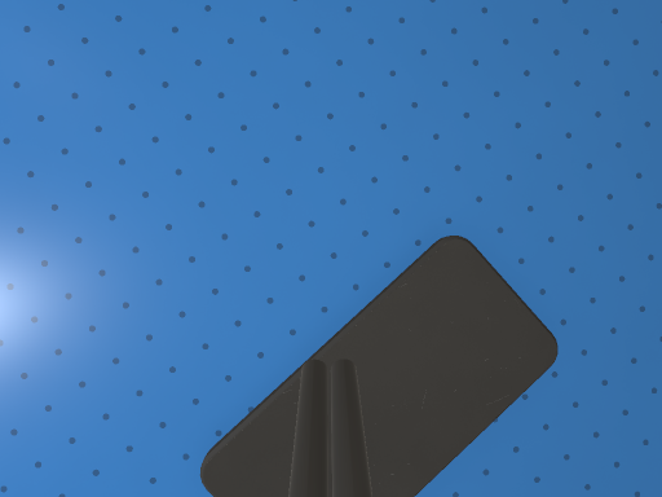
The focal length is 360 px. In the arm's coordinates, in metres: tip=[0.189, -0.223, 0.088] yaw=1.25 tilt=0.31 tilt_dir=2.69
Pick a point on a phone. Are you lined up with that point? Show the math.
Phone: at (410, 375)
Spot straight below the gripper: (322, 331)
Error right in the image ≈ 0.037 m
Error up in the image ≈ -0.017 m
Image right, in the arm's axes = (cos(yaw), sin(yaw)) = (cos(1.25), sin(1.25)) = (0.315, 0.949)
Image up, in the arm's axes = (-sin(yaw), cos(yaw)) = (-0.949, 0.315)
Move = error right × image right + error up × image up = 0.037 × (0.315, 0.949) + (-0.017) × (-0.949, 0.315) = (0.028, 0.030) m
Target = tip + move = (0.189, -0.223) + (0.028, 0.030) = (0.217, -0.193) m
Length of the move = √(0.028² + 0.030²) = 0.041 m
Lined up (within 0.02 m)? 0.041 ≥ 0.02, so no
